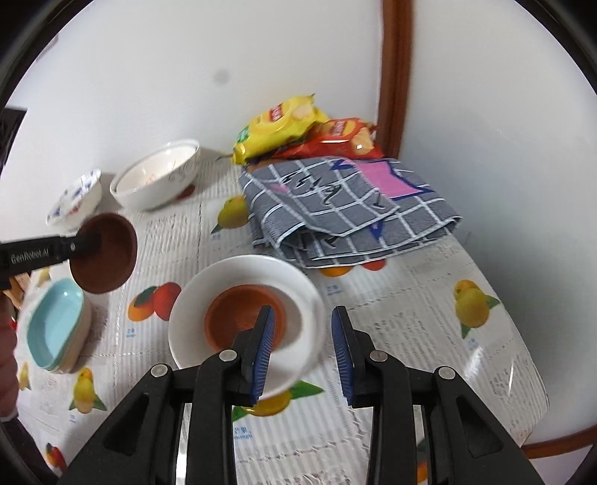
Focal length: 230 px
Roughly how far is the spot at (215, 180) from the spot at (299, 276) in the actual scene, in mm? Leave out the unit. 313
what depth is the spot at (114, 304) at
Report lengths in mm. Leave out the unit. 228
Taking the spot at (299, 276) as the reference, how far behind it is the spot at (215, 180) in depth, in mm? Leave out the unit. 214
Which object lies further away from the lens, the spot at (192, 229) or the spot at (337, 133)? spot at (337, 133)
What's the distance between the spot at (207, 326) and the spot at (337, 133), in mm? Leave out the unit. 371
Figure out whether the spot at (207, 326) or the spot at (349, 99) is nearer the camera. spot at (207, 326)
